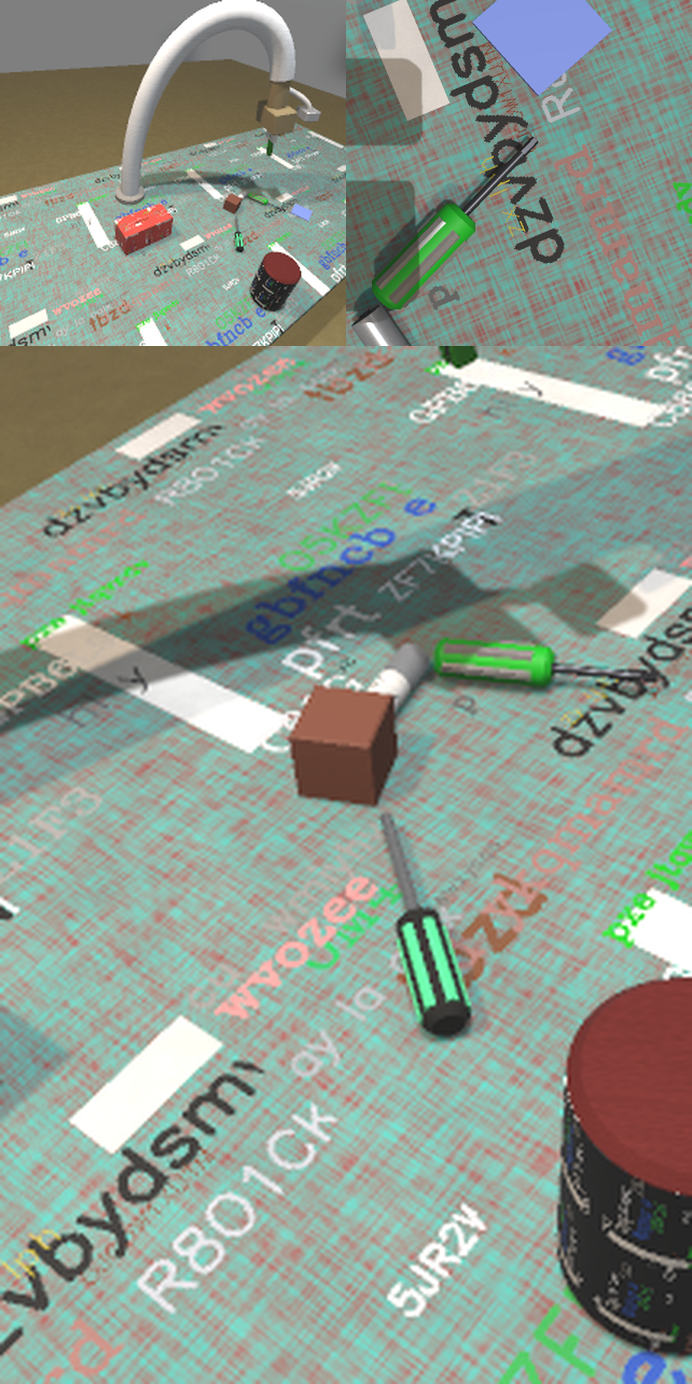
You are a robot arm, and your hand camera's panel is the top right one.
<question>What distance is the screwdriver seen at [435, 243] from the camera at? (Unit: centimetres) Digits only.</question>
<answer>27.1</answer>
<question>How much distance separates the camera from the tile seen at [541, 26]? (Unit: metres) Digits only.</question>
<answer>0.298</answer>
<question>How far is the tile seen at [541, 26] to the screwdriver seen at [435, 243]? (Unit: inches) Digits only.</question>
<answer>5.1</answer>
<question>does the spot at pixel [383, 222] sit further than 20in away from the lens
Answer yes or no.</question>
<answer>No</answer>
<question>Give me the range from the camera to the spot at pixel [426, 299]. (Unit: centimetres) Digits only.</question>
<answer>29.2</answer>
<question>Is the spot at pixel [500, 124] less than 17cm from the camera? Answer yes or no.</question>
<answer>No</answer>
